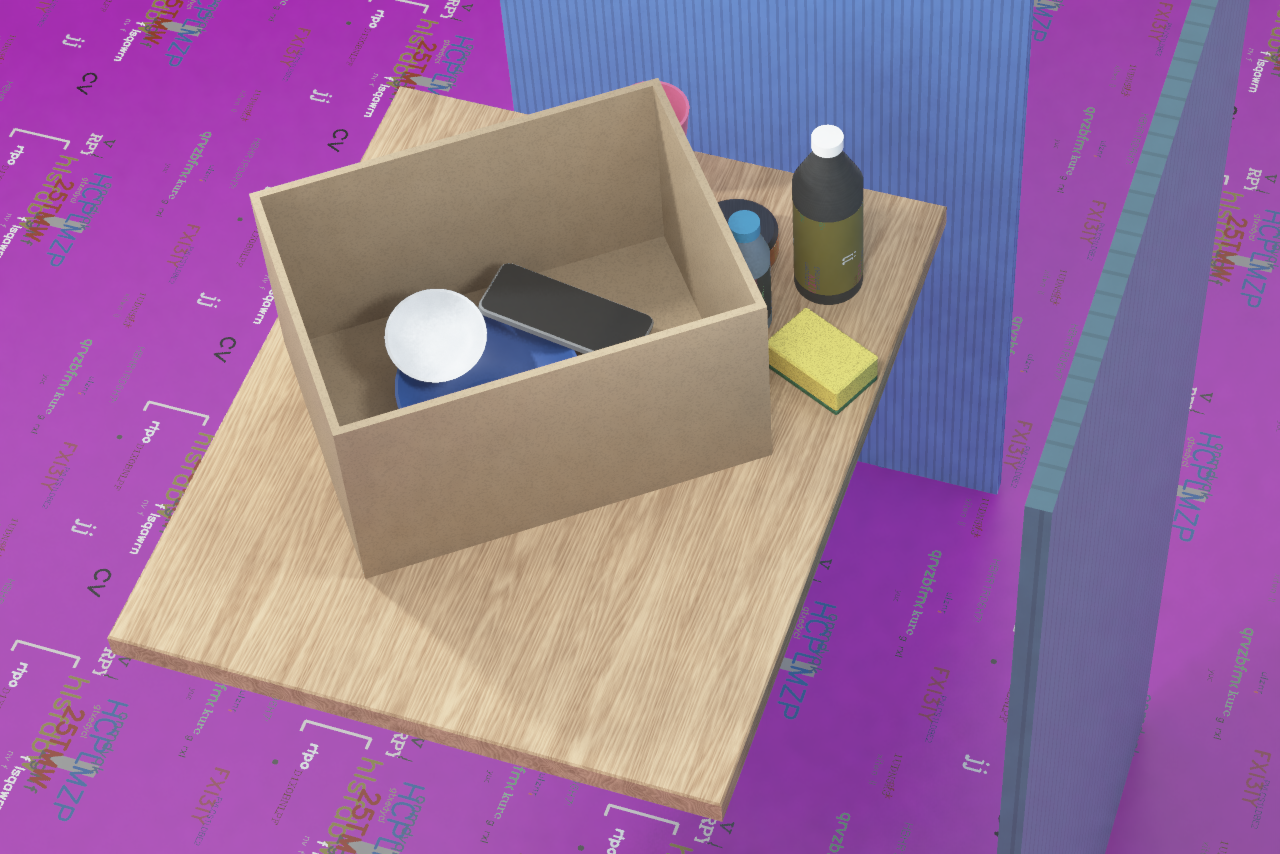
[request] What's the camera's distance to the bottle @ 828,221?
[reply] Roughly 2.86 m.
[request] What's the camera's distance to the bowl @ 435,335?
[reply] Roughly 2.89 m.
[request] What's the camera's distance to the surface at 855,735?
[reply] Roughly 3.67 m.
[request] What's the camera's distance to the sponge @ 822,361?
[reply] Roughly 2.87 m.
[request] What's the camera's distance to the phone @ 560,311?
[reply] Roughly 2.90 m.
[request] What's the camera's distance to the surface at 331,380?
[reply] Roughly 2.93 m.
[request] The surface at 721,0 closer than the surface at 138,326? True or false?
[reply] true
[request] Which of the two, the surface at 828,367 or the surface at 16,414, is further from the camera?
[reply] Farther: the surface at 16,414
